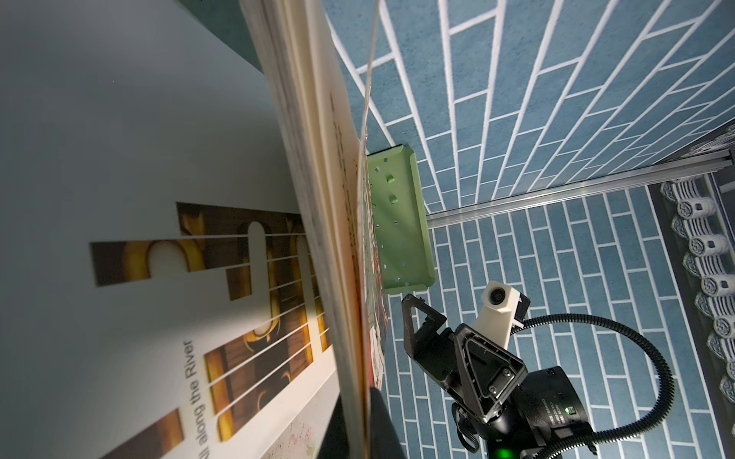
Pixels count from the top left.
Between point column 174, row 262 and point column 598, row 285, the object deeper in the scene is point column 598, row 285.
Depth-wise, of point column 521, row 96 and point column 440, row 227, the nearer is point column 521, row 96.
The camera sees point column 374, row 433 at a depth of 68 mm.
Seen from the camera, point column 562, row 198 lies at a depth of 656 mm.
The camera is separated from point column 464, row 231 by 750 mm.
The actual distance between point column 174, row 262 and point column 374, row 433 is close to 81 mm.
